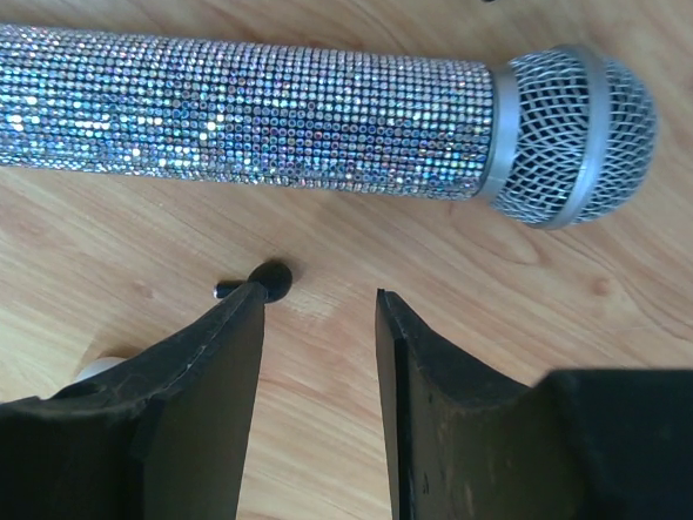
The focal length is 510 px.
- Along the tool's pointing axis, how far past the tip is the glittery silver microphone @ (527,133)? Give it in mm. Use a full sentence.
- The forward distance from the fingertips along the tool axis to the glittery silver microphone @ (527,133) is 18 millimetres.
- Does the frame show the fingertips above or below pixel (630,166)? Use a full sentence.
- In the frame, the fingertips are below pixel (630,166).
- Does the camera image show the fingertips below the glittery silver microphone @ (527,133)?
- Yes.
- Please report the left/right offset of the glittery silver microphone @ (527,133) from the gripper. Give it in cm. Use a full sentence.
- Centering the tool tip on the glittery silver microphone @ (527,133) calls for a sideways translation of 5 centimetres to the right.
